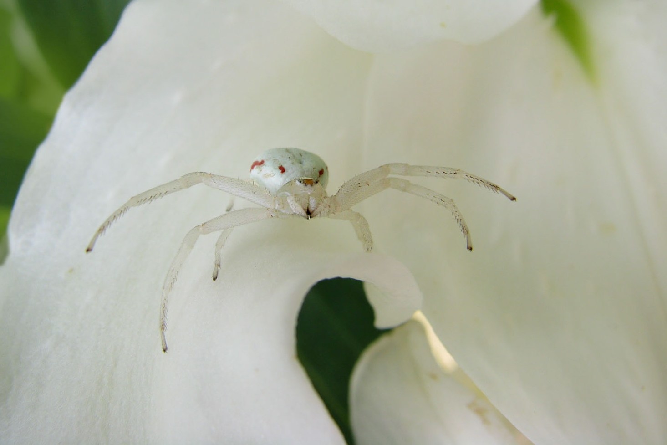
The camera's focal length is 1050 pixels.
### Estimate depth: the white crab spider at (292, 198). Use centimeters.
About 6.7 cm

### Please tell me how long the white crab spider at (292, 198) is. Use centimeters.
About 2.5 cm

